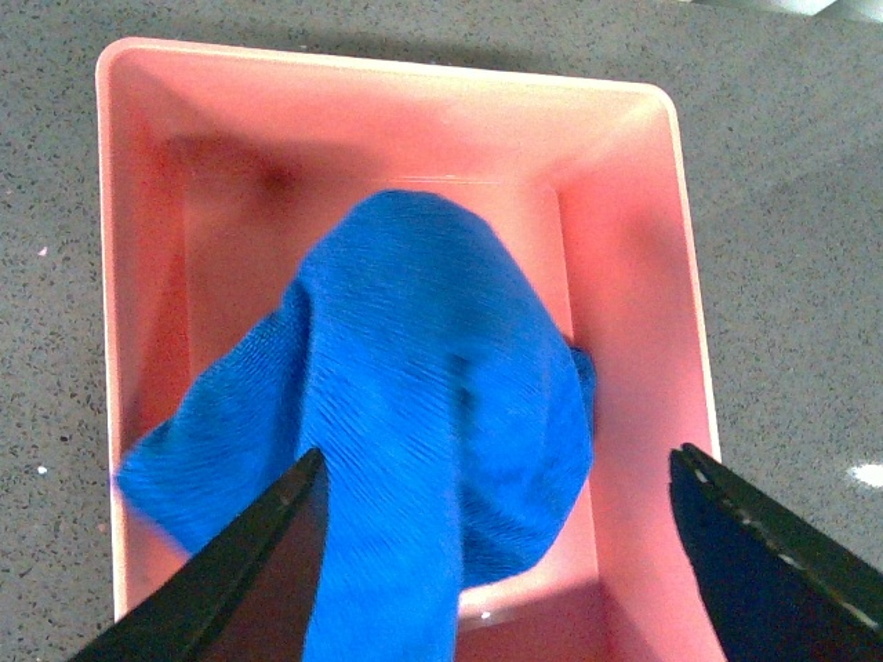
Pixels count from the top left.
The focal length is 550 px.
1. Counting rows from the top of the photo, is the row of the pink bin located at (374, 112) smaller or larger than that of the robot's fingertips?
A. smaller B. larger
A. smaller
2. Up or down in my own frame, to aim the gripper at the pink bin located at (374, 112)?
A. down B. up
B. up
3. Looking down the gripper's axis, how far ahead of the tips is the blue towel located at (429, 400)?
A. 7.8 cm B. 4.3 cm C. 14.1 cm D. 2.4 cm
A. 7.8 cm
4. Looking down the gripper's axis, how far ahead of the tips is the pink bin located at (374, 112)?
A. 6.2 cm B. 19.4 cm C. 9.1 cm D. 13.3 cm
B. 19.4 cm
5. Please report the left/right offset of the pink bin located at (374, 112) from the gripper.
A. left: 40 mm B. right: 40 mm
A. left: 40 mm
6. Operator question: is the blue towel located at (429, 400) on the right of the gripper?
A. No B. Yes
A. No
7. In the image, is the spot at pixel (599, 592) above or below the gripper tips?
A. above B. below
B. below
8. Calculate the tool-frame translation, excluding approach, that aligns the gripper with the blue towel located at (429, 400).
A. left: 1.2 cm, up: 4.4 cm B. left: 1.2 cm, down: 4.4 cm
B. left: 1.2 cm, down: 4.4 cm
